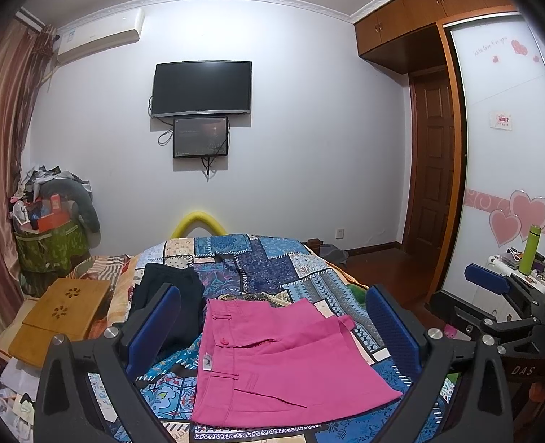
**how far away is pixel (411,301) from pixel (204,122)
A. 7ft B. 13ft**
A

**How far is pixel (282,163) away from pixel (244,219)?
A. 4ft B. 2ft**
B

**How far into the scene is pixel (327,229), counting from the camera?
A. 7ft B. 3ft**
A

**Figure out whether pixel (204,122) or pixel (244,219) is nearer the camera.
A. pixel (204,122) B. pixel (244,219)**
A

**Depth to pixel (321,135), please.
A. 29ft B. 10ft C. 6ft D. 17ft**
C

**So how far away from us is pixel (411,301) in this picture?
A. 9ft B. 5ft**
B

